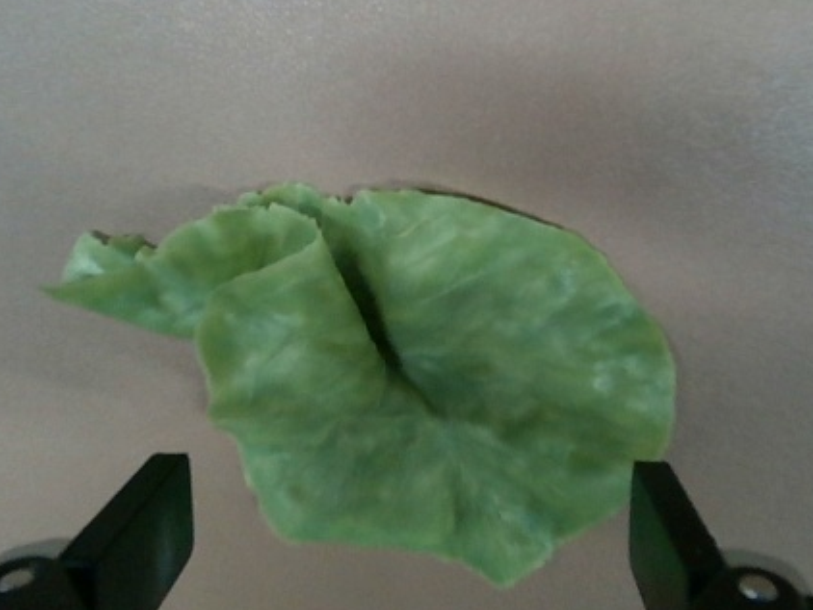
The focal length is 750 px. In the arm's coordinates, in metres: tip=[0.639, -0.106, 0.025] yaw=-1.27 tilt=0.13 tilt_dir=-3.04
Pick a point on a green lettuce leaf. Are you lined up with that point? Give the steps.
Green lettuce leaf: at (438, 378)
Where the gripper would land: (420, 437)
Offset right in the image ≈ 0.005 m
Offset up in the image ≈ 0.016 m
Image right, in the arm's axes = (cos(yaw), sin(yaw)) = (cos(-1.27), sin(-1.27)) = (0.296, -0.955)
Image up, in the arm's axes = (-sin(yaw), cos(yaw)) = (0.955, 0.296)
Move = offset right × image right + offset up × image up = 0.005 × (0.296, -0.955) + 0.016 × (0.955, 0.296) = (0.017, 0.000) m
New position = tip + move = (0.639, -0.106) + (0.017, 0.000) = (0.656, -0.106) m
Distance to move = √(0.017² + 0.000²) = 0.017 m
Lined up (within 0.02 m)? 0.017 < 0.02, so yes
